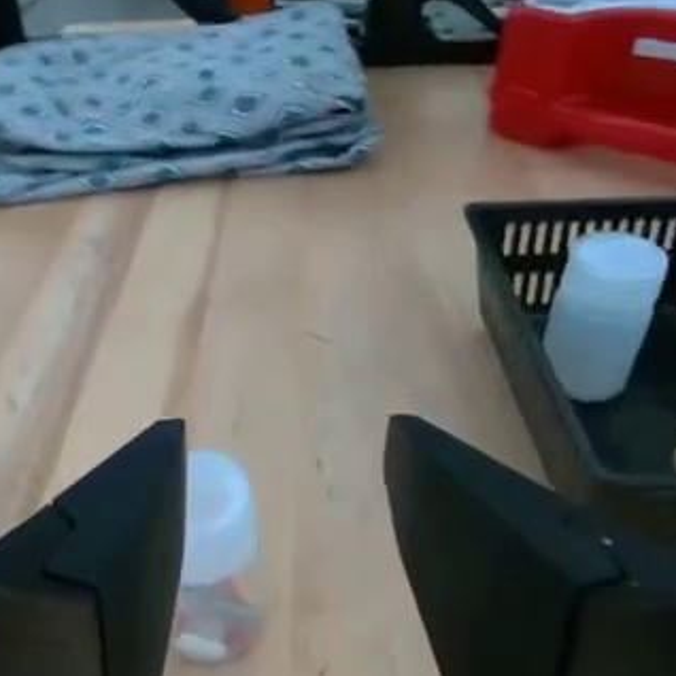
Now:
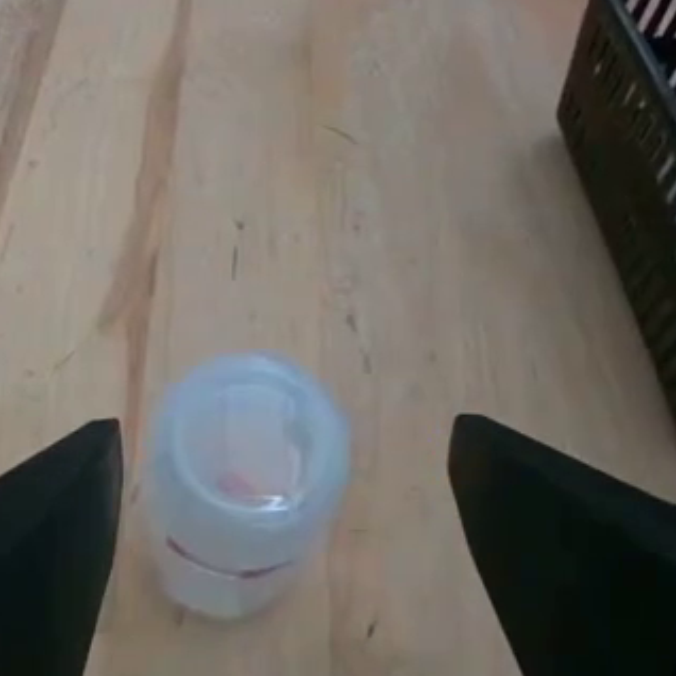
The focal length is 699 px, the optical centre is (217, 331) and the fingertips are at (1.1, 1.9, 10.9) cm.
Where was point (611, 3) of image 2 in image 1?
[479, 236]
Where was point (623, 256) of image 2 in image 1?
[527, 407]
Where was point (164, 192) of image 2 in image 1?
[189, 383]
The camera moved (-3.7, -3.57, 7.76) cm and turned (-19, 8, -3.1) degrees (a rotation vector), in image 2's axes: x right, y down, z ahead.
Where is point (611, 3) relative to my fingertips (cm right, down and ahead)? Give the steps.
Same point in image 1: (479, 236)
Lens distortion: small
Without the rotation = (479, 236) rotated by (19, -8, 3.1) degrees = (404, 2)
Parallax in x = 404 - 611 = -207 px
Pixels from centre = 404 - 217 = 187 px
Depth = (focal length · move right - pixels from centre · move ahead) / parallax = (699 · (-3.7) - 187 · 7.76) / (-207) = (-2586.3 - 1451.12) / (-207) = -4037.42 / (-207) = 19.5 cm
Right of the camera ≈ 11.1 cm
Down from the camera ≈ -9.3 cm
From the fingertips = (right, down, depth) - fingertips = (11.1, -9.3, 19.5) - (1.1, 1.9, 10.9) = (10.0, -11.2, 8.6) cm
Between the fingers? no
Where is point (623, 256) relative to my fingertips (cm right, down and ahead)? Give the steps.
Same point in image 1: (527, 407)
Lens distortion: small
Without the rotation = (527, 407) rotated by (19, -8, 3.1) degrees = (421, 188)
Parallax in x = 421 - 623 = -202 px
Pixels from centre = 421 - 217 = 204 px
Depth = (focal length · move right - pixels from centre · move ahead) / parallax = (699 · (-3.7) - 204 · 7.76) / (-202) = (-2586.3 - 1583.04) / (-202) = -4169.34 / (-202) = 20.6 cm
Right of the camera = (x - centre x) · depth / focal length = (623 - 217) · 20.6 / 699 = 12.0 cm
Down from the camera = (y - centre y) · depth / focal length = (256 - 331) · 20.6 / 699 = -2.2 cm
From the fingertips = (right, down, depth) - fingertips = (12.0, -2.2, 20.6) - (1.1, 1.9, 10.9) = (10.9, -4.1, 9.7) cm
Between the fingers? no
